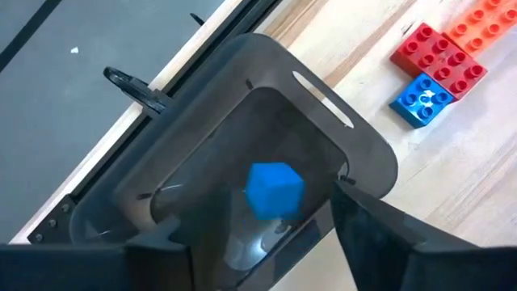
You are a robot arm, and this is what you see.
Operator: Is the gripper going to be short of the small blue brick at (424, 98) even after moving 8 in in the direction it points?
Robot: no
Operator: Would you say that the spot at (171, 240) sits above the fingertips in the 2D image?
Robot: no
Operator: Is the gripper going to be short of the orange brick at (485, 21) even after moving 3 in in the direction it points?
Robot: yes
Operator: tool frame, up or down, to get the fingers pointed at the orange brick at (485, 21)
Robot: up
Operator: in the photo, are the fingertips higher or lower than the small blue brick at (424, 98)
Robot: lower
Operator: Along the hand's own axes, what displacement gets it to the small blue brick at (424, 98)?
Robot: 0.123 m to the right / 0.021 m up / 0.116 m forward
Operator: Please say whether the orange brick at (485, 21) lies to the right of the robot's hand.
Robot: yes
